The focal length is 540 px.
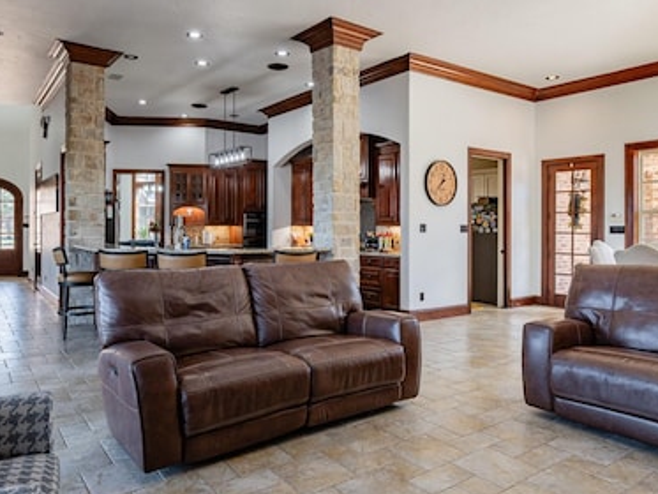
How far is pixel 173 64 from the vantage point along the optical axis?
6.76 meters

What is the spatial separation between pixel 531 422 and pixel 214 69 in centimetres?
571

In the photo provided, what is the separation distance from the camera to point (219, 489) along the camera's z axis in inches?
101

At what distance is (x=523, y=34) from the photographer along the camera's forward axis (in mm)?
5795

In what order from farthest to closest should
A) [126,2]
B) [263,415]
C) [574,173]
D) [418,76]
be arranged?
[574,173], [418,76], [126,2], [263,415]

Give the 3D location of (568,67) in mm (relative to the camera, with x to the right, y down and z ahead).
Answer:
(3110, -2348, 7015)

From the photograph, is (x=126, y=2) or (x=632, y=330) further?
(x=126, y=2)

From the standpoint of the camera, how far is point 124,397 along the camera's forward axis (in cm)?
269

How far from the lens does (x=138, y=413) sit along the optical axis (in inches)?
101

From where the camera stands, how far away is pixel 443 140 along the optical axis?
6913 millimetres

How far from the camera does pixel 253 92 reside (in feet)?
27.2

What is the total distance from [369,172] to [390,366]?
4.47 metres

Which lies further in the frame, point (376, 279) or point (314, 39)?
point (376, 279)

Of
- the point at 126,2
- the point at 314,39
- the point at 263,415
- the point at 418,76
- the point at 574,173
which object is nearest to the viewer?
the point at 263,415

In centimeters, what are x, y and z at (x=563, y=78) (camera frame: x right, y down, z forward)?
(324, -236, 749)

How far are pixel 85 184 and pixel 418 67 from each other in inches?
167

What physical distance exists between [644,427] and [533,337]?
29.6 inches

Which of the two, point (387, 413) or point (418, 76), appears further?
point (418, 76)

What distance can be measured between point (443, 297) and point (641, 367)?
3943 mm

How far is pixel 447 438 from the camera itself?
3243 mm

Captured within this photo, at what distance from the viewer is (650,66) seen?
6835 millimetres

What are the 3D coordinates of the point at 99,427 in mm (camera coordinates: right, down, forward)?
(-1391, 1084, 3259)

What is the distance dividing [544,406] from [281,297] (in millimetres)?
1796
